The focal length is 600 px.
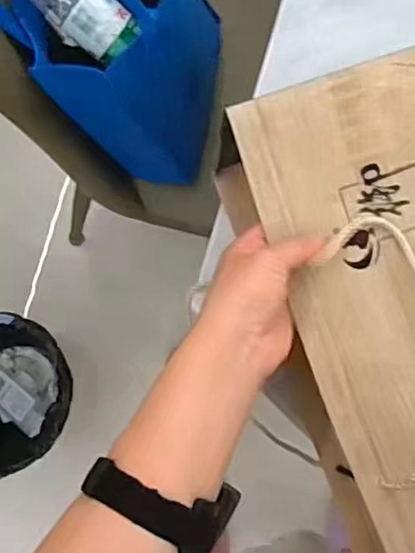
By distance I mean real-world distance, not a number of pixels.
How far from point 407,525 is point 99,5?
563mm

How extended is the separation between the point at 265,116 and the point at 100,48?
1.014 feet

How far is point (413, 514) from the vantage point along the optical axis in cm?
39.9

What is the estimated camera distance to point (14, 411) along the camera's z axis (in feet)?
3.553

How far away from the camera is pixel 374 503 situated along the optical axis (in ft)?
1.324

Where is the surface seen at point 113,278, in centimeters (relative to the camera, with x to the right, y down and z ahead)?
(-20.9, 0.6, 130.4)

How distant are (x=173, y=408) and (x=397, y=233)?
0.207 metres

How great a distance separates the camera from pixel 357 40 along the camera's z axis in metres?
0.564

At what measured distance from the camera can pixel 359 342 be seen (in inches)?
16.92

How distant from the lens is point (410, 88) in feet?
1.451

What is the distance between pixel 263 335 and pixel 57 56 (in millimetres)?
480

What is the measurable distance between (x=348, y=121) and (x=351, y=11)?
0.656 ft

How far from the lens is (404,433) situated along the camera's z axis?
41.6 centimetres

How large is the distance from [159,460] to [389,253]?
222mm

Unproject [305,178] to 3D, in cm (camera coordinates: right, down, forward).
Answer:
(6.8, -6.8, 43.0)

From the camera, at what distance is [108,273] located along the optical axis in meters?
1.303

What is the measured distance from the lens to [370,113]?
43.7cm

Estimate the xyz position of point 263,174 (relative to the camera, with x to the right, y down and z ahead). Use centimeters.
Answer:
(3.8, -7.1, 42.4)
